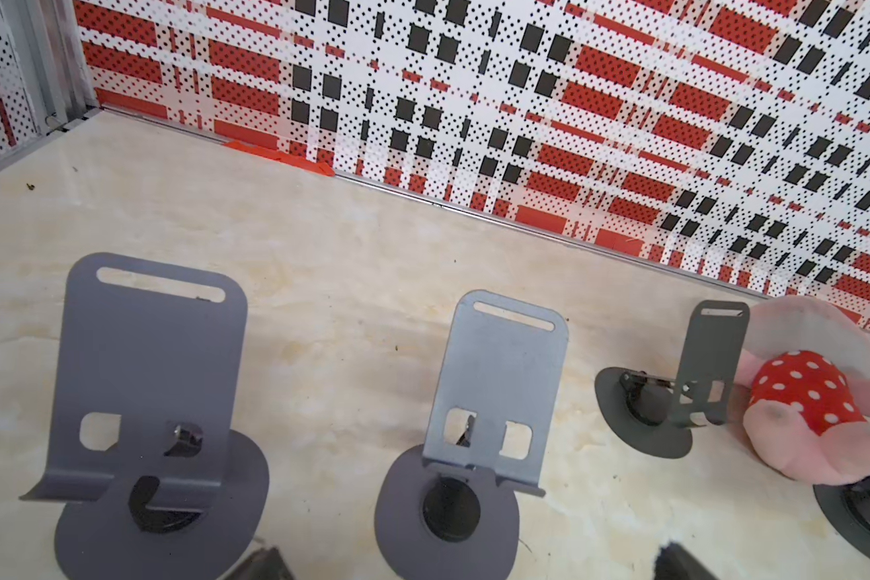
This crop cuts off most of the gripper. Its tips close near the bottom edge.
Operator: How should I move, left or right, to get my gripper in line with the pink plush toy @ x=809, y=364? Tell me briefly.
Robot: The pink plush toy @ x=809, y=364? right.
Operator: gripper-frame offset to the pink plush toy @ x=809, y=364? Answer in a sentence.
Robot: Move 28.4 cm right, 10.9 cm down and 24.9 cm forward.
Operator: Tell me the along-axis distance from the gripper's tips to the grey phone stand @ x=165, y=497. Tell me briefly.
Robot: About 6.6 cm, forward only.
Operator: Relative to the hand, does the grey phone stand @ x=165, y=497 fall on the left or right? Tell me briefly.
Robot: My answer: left.
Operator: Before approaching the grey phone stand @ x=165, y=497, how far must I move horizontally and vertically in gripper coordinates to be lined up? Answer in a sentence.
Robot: It's 11.6 cm left and 4.7 cm down.
